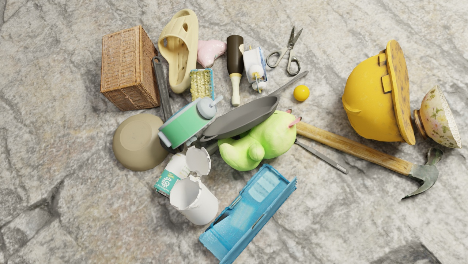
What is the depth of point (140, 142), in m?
0.807
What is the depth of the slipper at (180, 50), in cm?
89.3
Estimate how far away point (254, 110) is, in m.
0.783
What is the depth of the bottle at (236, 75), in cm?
87.5
